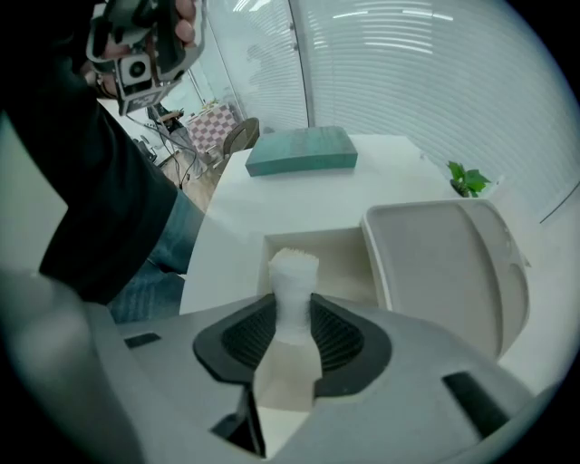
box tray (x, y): column 340, row 255
